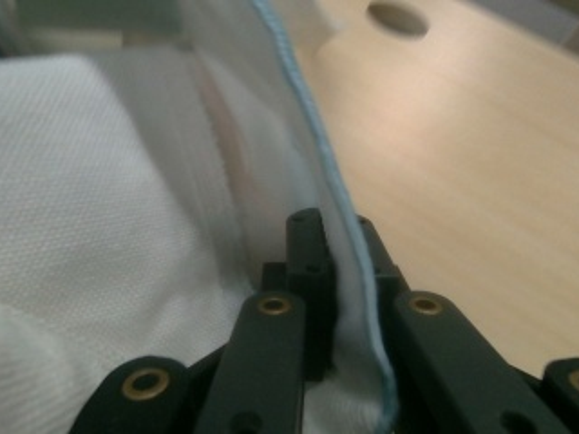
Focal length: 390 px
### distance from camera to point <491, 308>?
Depth: 7.4 inches.

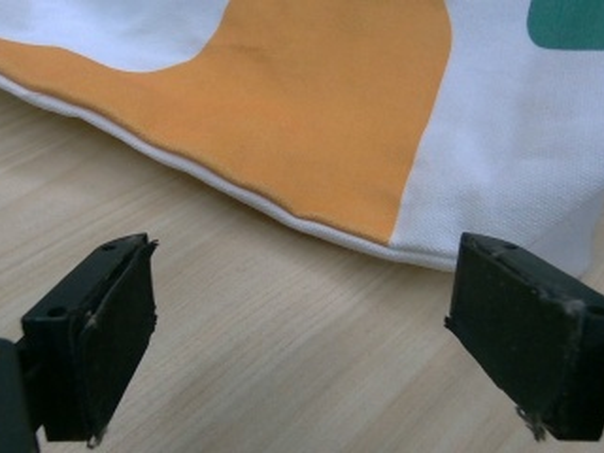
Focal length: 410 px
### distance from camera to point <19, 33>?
Depth: 7.3 inches.

